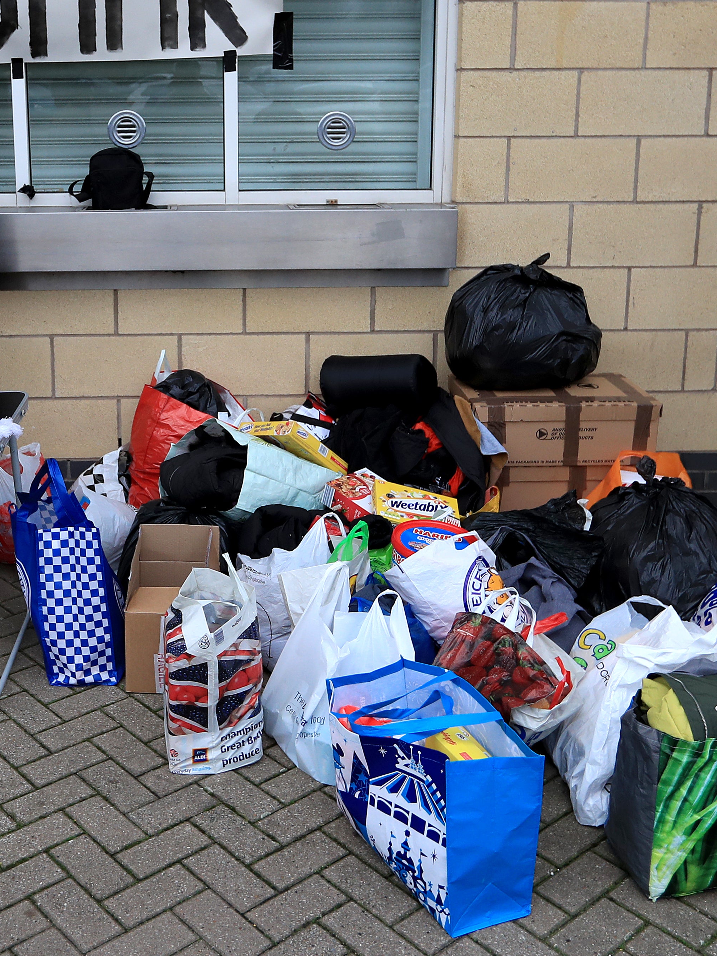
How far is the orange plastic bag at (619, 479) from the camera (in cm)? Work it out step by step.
Edge pixels: (585, 497), (689, 475)
True size ≈ 37.5 cm
Size in the image = √((689 − 585)² + (497 − 475)²) = 106 px
Focal length ≈ 1110 px
Distance from the camera = focal length × true size ÷ size in the image = 1110 × 37.5 ÷ 106 = 392.7 cm
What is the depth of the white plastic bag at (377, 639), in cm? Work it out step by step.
Edge pixels: (327, 676), (415, 656)
True size ≈ 23.7 cm
Size in the image = √((415 − 327)² + (676 − 656)²) = 90 px
Distance from the camera = focal length × true size ÷ size in the image = 1110 × 23.7 ÷ 90 = 292.3 cm
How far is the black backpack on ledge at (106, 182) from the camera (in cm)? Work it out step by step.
Edge pixels: (68, 186), (153, 186)
True size ≈ 34.3 cm
Size in the image = 153 − 68 = 85 px
Distance from the camera = focal length × true size ÷ size in the image = 1110 × 34.3 ÷ 85 = 447.9 cm
